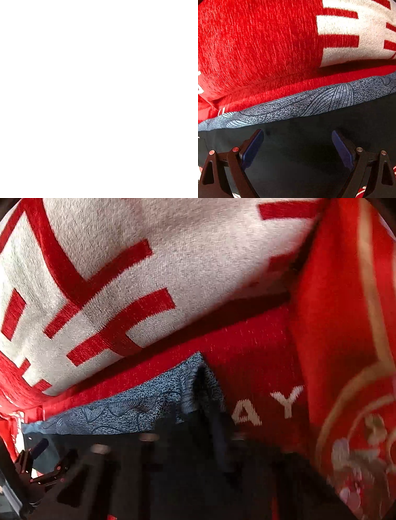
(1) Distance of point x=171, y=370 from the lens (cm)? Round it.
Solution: approx. 13 cm
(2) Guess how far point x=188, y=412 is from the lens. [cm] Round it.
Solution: approx. 11 cm
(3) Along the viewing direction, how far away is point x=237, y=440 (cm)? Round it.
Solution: approx. 7 cm
